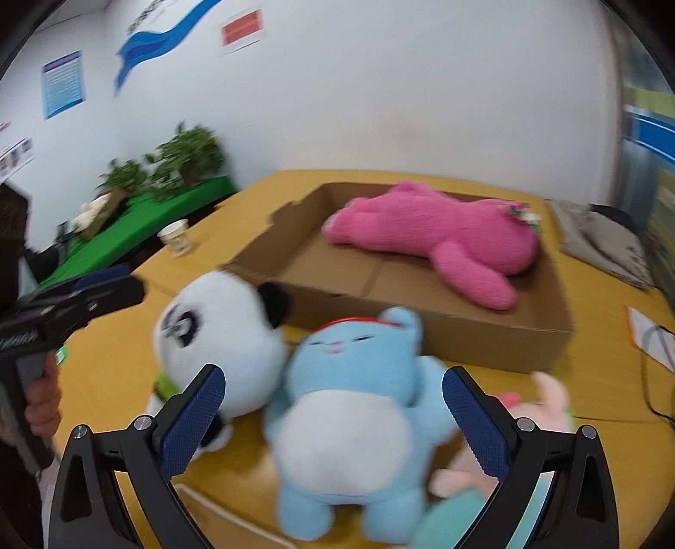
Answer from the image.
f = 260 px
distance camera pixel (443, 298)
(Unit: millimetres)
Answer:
355
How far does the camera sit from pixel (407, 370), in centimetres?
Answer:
19.2
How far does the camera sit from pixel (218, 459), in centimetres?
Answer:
20.4
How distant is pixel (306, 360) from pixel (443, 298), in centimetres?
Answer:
23.7
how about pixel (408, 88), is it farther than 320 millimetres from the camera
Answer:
yes
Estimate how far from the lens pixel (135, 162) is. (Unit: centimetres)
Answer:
154.8
